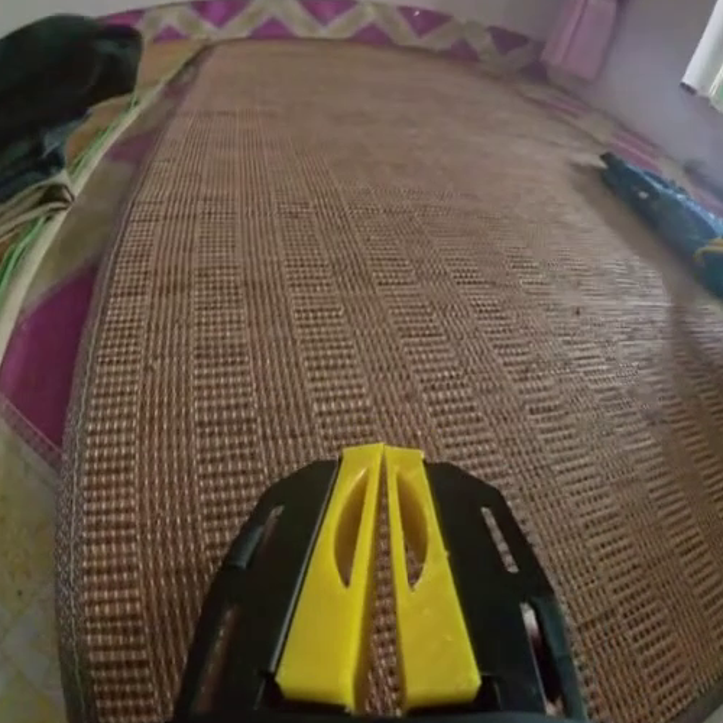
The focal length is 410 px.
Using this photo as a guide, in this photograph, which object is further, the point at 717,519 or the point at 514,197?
the point at 514,197

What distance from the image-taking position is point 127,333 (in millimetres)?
300

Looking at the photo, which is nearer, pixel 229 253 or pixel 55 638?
pixel 55 638

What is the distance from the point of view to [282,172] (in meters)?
0.51

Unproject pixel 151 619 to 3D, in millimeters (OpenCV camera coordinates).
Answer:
(-116, 129, 171)

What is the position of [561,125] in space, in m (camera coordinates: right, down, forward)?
(0.585, -0.755, 1.072)

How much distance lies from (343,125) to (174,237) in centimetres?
44.3

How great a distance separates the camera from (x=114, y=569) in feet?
0.61

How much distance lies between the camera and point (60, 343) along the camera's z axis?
309 mm

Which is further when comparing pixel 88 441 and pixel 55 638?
pixel 88 441

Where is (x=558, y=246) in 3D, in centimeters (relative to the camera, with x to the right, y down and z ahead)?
(24.9, -15.7, 48.6)

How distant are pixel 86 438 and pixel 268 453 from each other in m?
0.13

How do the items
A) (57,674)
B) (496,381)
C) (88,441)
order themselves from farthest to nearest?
(496,381) → (88,441) → (57,674)

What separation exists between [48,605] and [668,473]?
0.47 metres

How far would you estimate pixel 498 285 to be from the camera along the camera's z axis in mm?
401

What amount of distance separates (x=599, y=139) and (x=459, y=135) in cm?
69.6

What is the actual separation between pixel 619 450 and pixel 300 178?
474 millimetres

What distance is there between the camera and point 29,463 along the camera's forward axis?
0.777ft

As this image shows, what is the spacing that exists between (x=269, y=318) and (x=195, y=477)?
144 millimetres

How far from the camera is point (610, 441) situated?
288 millimetres

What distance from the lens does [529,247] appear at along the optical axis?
46.8 cm

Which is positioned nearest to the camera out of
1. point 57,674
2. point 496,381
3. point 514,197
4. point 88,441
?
point 57,674

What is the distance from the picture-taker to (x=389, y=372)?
305mm
